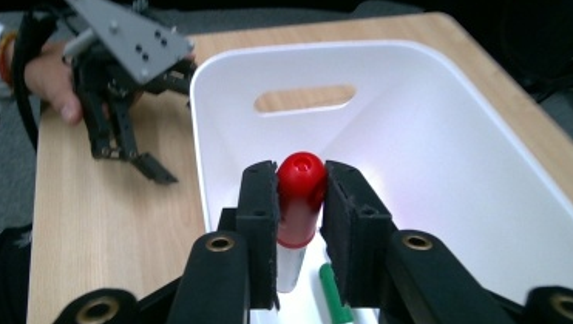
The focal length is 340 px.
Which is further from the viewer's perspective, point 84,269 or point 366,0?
point 366,0

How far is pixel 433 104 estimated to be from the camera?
9.89 inches

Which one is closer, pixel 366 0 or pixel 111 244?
pixel 111 244

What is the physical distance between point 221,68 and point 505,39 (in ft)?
5.09

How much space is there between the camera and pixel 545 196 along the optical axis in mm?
185

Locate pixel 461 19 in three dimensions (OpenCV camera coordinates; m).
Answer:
(0.721, -0.592, 1.423)

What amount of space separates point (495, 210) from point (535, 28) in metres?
1.46

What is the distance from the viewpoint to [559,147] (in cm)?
42.0

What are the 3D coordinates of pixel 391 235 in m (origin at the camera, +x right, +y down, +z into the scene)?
(0.023, 0.016, 0.073)

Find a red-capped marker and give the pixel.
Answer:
(298, 185)

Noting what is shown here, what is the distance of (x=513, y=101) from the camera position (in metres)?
0.46

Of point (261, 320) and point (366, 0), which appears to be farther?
point (366, 0)

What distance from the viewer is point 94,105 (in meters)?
0.25

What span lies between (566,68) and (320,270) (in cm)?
165.8

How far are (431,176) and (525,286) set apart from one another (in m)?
0.09

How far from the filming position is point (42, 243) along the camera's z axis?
26.3cm

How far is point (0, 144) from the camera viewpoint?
0.98m

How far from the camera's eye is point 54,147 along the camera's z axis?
313 millimetres
